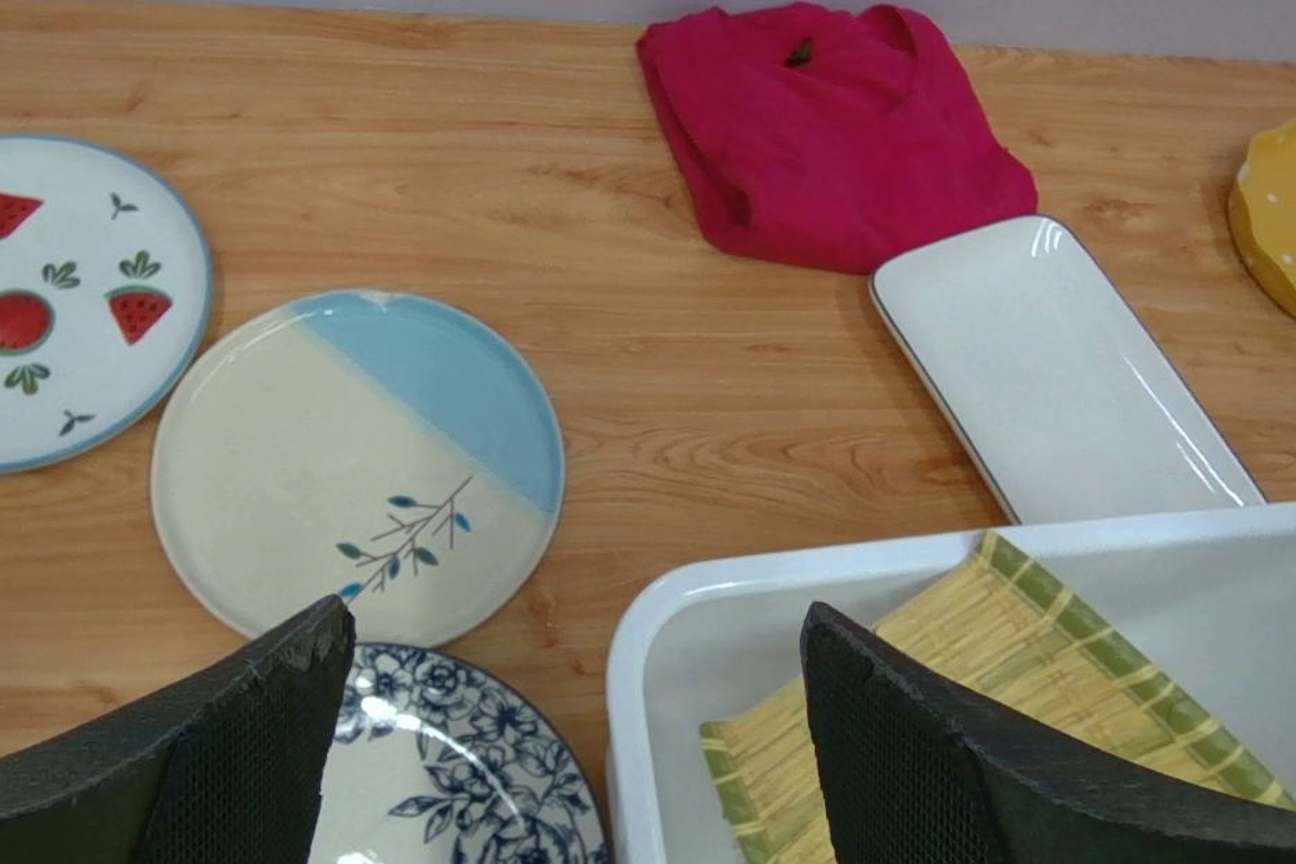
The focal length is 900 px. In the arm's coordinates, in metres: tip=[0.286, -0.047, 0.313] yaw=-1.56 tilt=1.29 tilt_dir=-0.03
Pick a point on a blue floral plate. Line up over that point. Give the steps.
Blue floral plate: pixel (460, 853)
Going straight down, the gripper lands at: (499, 802)
Offset right in the image ≈ -0.016 m
Offset up in the image ≈ -0.023 m
Image right, in the arm's axes = (cos(yaw), sin(yaw)) = (cos(-1.56), sin(-1.56)) = (0.011, -1.000)
Image up, in the arm's axes = (-sin(yaw), cos(yaw)) = (1.000, 0.011)
Move = offset right × image right + offset up × image up = -0.016 × (0.011, -1.000) + (-0.023) × (1.000, 0.011) = (-0.023, 0.016) m
New position = tip + move = (0.286, -0.047) + (-0.023, 0.016) = (0.263, -0.031) m
Distance to move = √((-0.023)² + 0.016²) = 0.028 m
Lined up before moving (within 0.02 m)? 0.028 ≥ 0.02, so no
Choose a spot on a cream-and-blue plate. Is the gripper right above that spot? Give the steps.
Cream-and-blue plate: pixel (325, 480)
Going straight down, the gripper lands at: (499, 802)
Offset right in the image ≈ -0.096 m
Offset up in the image ≈ 0.157 m
Image right, in the arm's axes = (cos(yaw), sin(yaw)) = (cos(-1.56), sin(-1.56)) = (0.011, -1.000)
Image up, in the arm's axes = (-sin(yaw), cos(yaw)) = (1.000, 0.011)
Move = offset right × image right + offset up × image up = -0.096 × (0.011, -1.000) + 0.157 × (1.000, 0.011) = (0.156, 0.098) m
New position = tip + move = (0.286, -0.047) + (0.156, 0.098) = (0.442, 0.051) m
Distance to move = √(0.156² + 0.098²) = 0.184 m
Lined up (within 0.02 m)? 0.184 ≥ 0.02, so no
